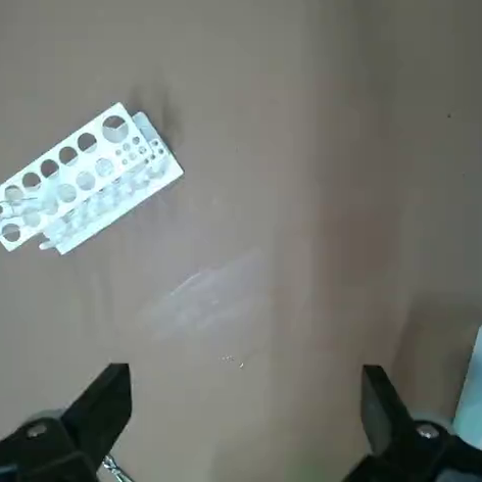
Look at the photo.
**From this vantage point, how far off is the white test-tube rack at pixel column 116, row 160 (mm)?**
460 mm.

